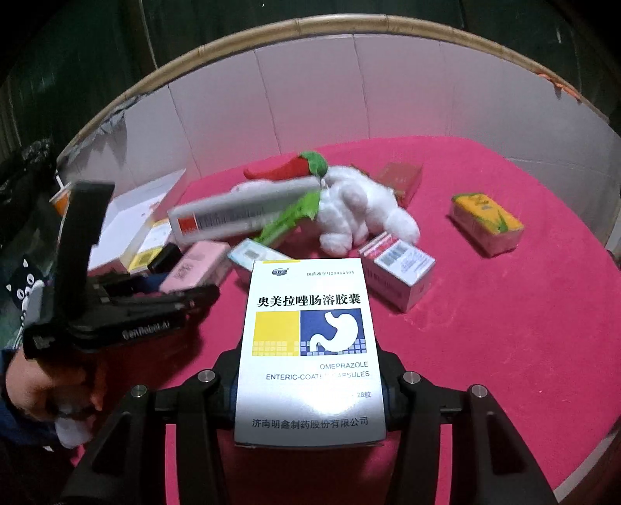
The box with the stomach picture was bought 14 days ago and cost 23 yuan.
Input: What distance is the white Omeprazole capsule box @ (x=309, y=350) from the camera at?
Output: Depth: 3.3 inches.
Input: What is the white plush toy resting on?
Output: The white plush toy is resting on the pink-red tabletop.
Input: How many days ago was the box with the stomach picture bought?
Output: It was bought 14 days ago.
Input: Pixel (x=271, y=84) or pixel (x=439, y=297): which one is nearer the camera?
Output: Pixel (x=439, y=297) is closer to the camera.
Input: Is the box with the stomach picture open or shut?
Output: The box with the stomach picture is shut.
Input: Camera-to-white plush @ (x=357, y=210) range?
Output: Around 7.5 inches.
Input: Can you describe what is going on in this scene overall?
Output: A black gripper holds a white medicine box in front of a round table with a bright pink-red surface. Several small boxes, a plush toy and a red pepper-shaped item are gathered on the table. A second black gripper device is held by a hand on the left, and a pale panel wall curves around the back.
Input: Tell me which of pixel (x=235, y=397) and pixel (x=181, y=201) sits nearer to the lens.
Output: That would be pixel (x=235, y=397).
